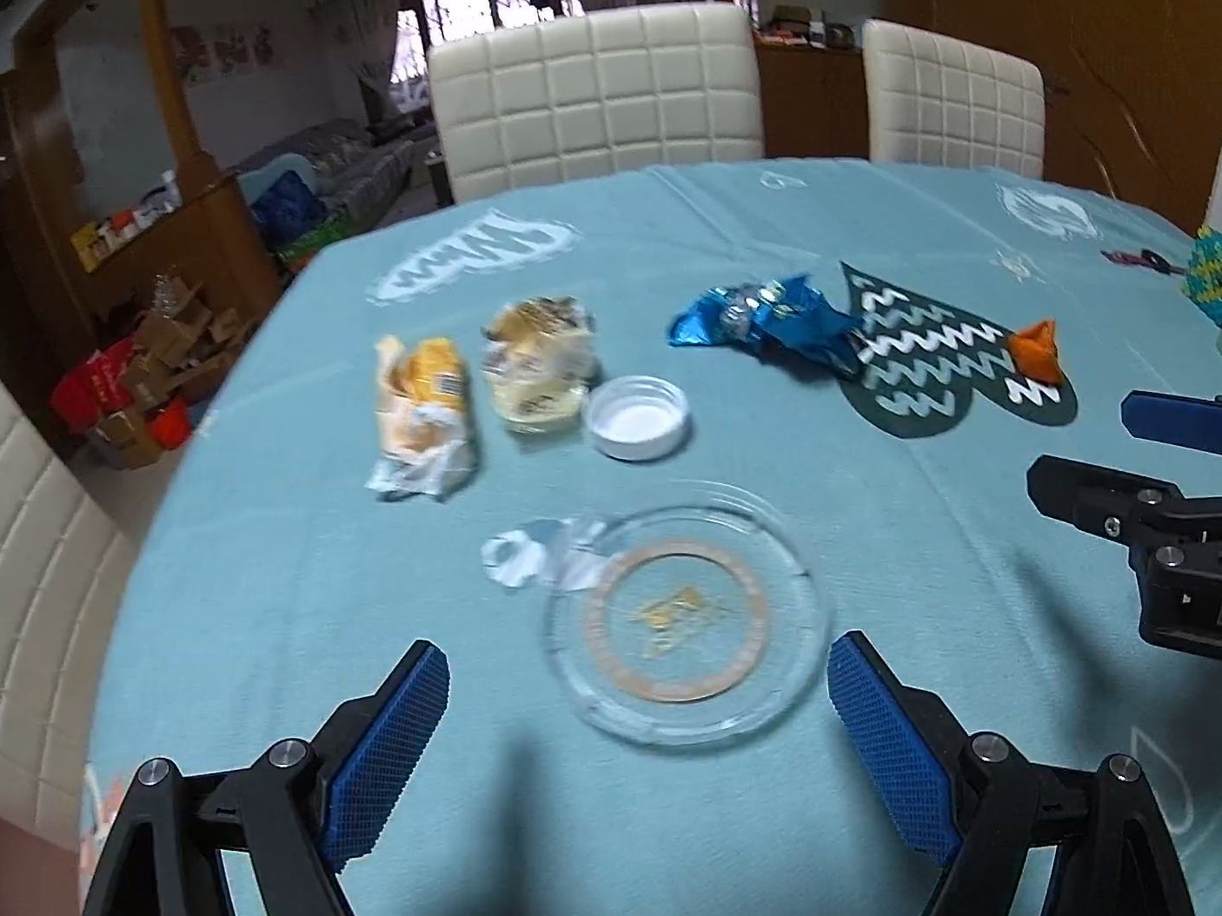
Is the measured width of the white round bottle cap near (635, 417) above 2 cm? -> Yes
how far and which way, in camera directions (left/right, up/down, forward/back), is the white round bottle cap near (635, 417) from the shiny blue foil wrapper near (790, 315)? Answer in cm. Round it. -> 6 cm left, 4 cm down and 1 cm forward
